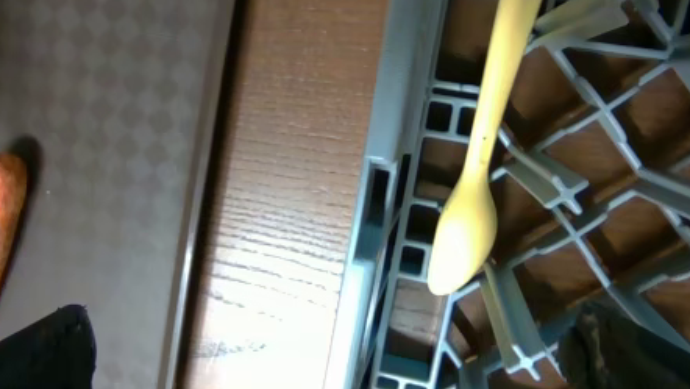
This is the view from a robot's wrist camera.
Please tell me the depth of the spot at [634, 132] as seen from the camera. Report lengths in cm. It's about 22.5 cm away.
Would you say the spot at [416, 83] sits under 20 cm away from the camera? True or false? True
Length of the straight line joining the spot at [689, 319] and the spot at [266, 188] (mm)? Roughly 206 mm in a straight line.
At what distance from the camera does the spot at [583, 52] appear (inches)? Roughly 8.7 in from the viewpoint.
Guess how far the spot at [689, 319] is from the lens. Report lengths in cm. Depth: 23.9 cm.
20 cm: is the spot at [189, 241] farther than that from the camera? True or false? True
